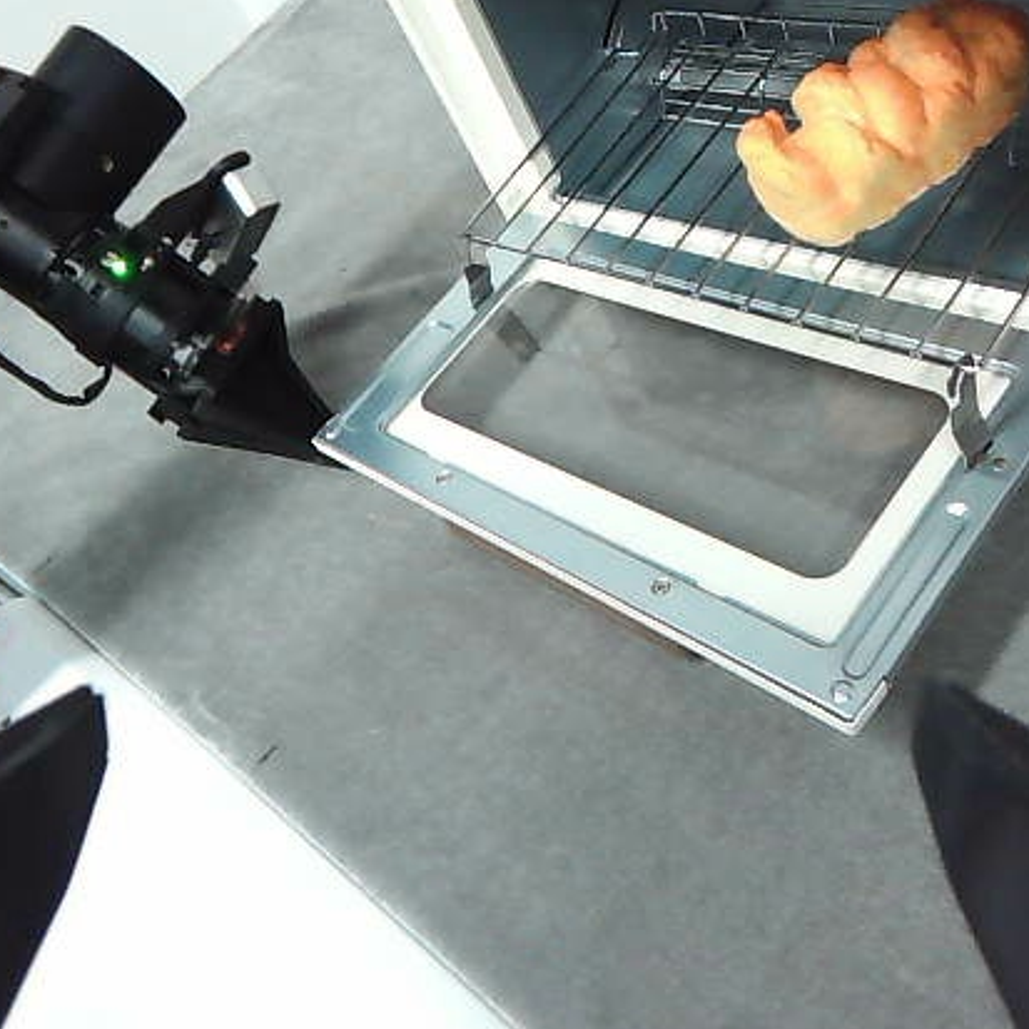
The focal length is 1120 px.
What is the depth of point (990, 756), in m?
0.103
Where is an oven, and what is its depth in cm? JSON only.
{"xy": [748, 432], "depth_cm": 48.6}
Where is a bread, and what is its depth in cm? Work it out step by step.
Pixel: (920, 95)
Opposite edges: (852, 53), (943, 179)
Size in pixels = √((943 - 852)² + (179 - 53)²) = 155 px
Actual size ≈ 5.5 cm
Depth = focal length × actual size / size in pixels = 1120 × 5.5 / 155 = 39.7 cm
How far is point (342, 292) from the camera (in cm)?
67.5
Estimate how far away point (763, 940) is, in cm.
35.5
